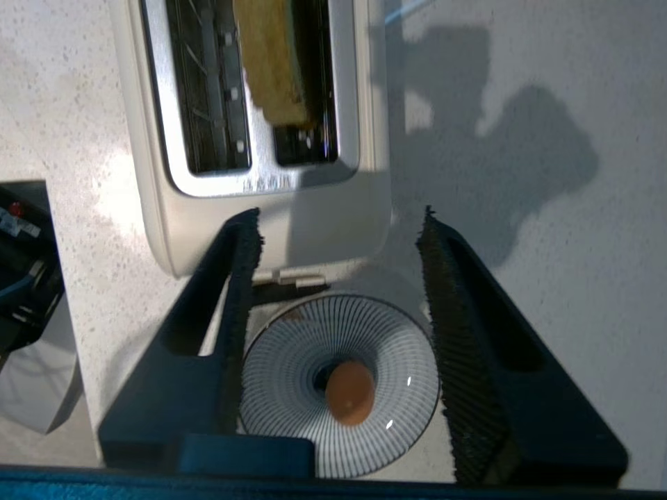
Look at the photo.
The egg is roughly 1.6 inches across.
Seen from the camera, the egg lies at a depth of 14.4 inches.
